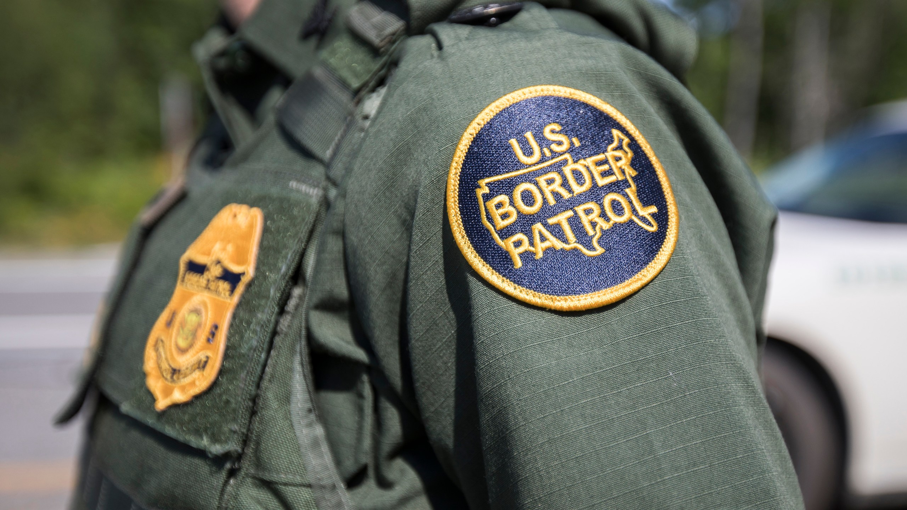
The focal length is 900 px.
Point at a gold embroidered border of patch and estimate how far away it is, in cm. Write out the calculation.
Pixel: (534, 294)
Edges: (473, 120), (636, 290)
Size in pixels = sqrt((636 - 473)^2 + (290 - 120)^2) = 236 px
Real size: about 9.4 cm
Distance = focal length * real size / size in pixels = 900 * 9.4 / 236 = 35.8 cm
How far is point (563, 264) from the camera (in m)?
0.351
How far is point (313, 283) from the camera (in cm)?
40.7
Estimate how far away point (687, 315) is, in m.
0.351
